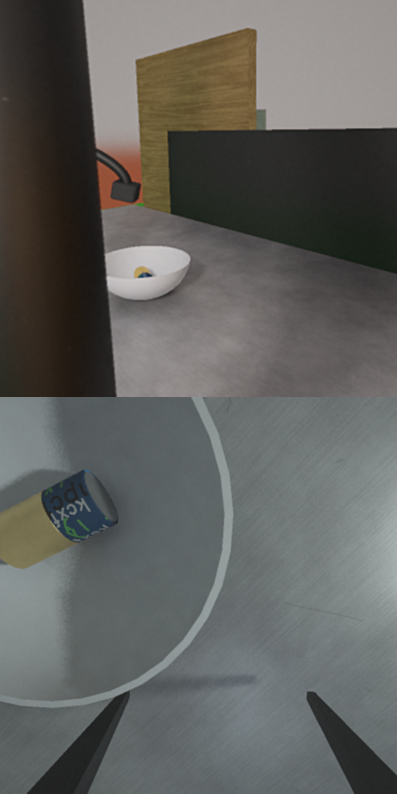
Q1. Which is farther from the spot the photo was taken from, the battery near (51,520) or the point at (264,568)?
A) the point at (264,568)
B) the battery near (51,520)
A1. A

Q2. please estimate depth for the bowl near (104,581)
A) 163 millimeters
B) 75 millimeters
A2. A

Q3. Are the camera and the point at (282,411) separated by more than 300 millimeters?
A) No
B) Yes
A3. A

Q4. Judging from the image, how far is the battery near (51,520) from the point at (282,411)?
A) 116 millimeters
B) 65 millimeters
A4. A

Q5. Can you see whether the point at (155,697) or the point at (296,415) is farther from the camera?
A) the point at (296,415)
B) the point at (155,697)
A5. B

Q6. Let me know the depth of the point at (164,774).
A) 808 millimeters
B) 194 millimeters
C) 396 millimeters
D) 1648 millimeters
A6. B

